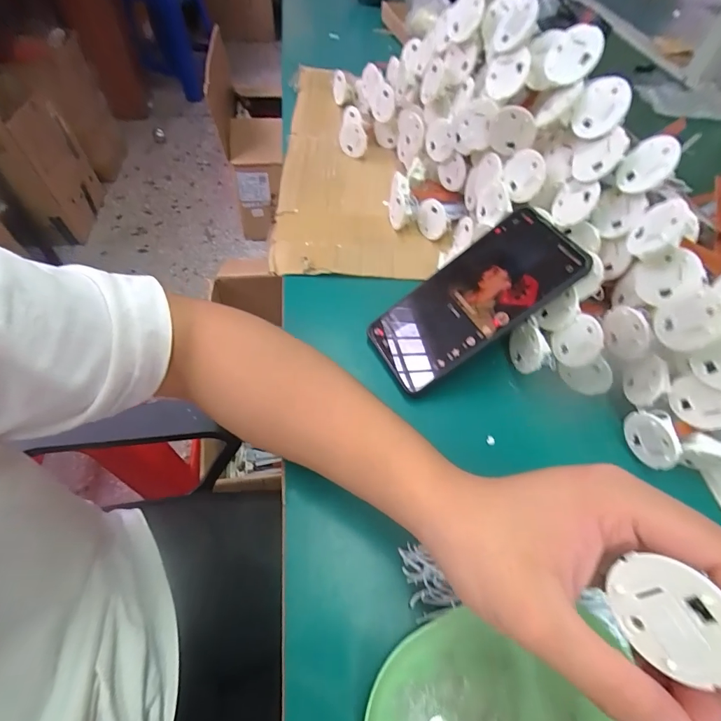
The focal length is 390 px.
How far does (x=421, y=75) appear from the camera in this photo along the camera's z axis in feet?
1.360

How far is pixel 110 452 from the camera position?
0.662 metres

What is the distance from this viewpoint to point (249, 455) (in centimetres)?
82.0

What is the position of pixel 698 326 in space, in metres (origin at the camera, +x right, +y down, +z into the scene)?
(0.202, -0.020, 0.235)

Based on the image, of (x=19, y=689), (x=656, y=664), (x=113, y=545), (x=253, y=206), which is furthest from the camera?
(x=253, y=206)

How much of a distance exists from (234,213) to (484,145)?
1386 mm

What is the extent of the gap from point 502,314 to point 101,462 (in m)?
0.674

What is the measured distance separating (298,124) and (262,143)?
729 millimetres

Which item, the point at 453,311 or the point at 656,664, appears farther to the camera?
the point at 453,311

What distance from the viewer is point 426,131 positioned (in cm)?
41.2

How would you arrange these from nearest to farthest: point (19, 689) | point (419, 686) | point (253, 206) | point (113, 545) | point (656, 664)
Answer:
point (656, 664) → point (419, 686) → point (19, 689) → point (113, 545) → point (253, 206)

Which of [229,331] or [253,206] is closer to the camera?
[229,331]

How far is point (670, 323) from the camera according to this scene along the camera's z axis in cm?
25.0

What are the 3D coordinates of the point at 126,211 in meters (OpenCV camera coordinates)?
(-0.862, -0.548, 1.446)

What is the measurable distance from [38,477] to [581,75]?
0.485m

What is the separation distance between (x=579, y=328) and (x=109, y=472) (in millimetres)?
726

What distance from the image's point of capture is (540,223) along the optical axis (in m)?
0.297

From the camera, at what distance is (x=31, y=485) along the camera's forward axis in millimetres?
259

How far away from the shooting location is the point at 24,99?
104.3 cm

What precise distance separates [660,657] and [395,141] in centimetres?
52.7

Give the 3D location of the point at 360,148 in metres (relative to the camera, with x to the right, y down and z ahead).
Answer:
(0.000, -0.261, 0.484)

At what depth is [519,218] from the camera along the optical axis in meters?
0.304

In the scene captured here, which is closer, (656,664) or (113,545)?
(656,664)
